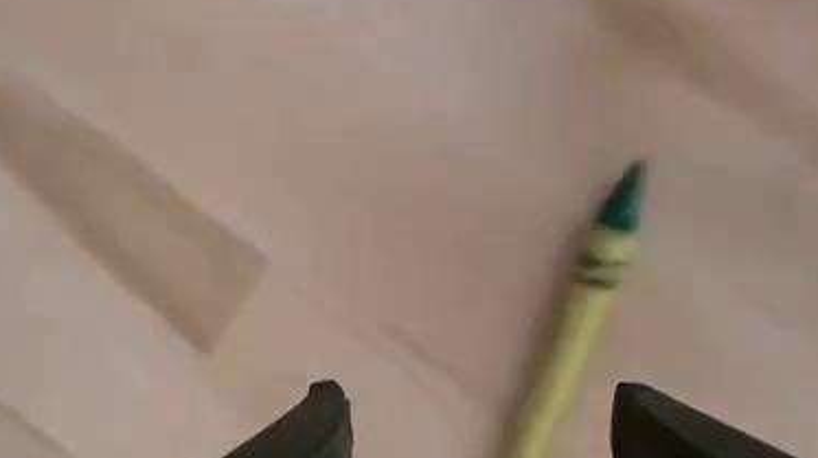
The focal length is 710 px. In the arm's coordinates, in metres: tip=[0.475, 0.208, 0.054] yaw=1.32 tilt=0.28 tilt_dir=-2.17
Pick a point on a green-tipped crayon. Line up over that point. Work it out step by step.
Green-tipped crayon: at (560, 362)
Going straight down, the gripper lands at: (536, 313)
Gap right in the image ≈ 0.006 m
Gap up in the image ≈ -0.011 m
Image right, in the arm's axes = (cos(yaw), sin(yaw)) = (cos(1.32), sin(1.32)) = (0.248, 0.969)
Image up, in the arm's axes = (-sin(yaw), cos(yaw)) = (-0.969, 0.248)
Move = gap right * image right + gap up * image up = 0.006 * (0.248, 0.969) + (-0.011) * (-0.969, 0.248) = (0.012, 0.003) m
Goal = tip + move = (0.475, 0.208) + (0.012, 0.003) = (0.487, 0.211) m
Length of the move = sqrt(0.012^2 + 0.003^2) = 0.012 m
Lined up before the move (within 0.02 m)? 0.012 < 0.02, so yes
